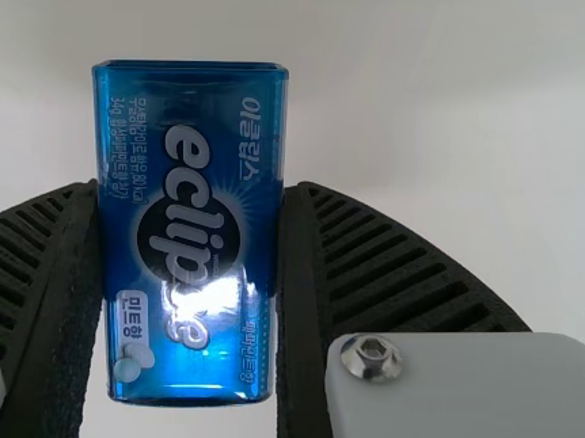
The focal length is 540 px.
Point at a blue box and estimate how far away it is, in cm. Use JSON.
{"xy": [189, 130], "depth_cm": 10.4}
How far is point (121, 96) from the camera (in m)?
0.10
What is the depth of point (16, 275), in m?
0.09
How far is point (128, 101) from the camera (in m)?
0.10
